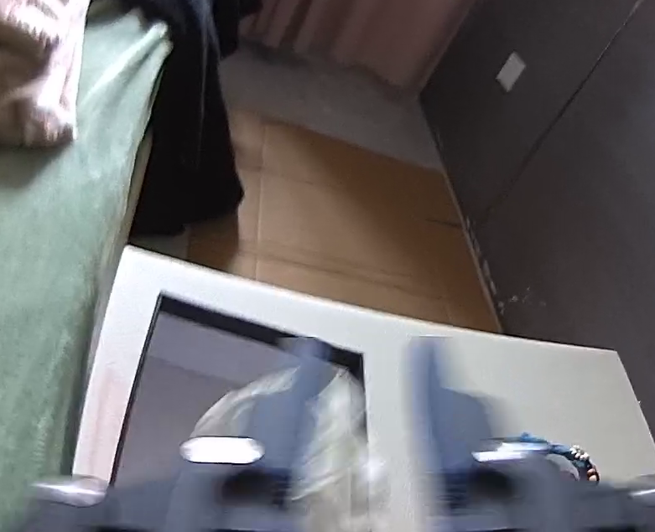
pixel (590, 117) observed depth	95 cm
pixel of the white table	(527, 391)
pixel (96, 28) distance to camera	45 cm
